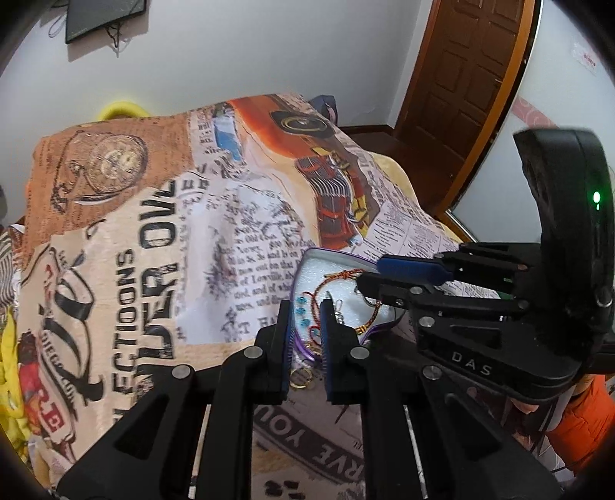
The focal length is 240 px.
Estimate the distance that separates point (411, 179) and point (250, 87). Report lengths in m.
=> I get 1.195 metres.
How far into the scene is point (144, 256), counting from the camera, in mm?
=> Maybe 183 millimetres.
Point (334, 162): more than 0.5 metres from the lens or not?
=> no
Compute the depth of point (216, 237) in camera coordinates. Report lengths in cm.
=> Around 20.4 centimetres.
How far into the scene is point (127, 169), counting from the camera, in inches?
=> Its depth is about 11.9 inches.
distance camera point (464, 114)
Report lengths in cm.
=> Around 123.5 centimetres.
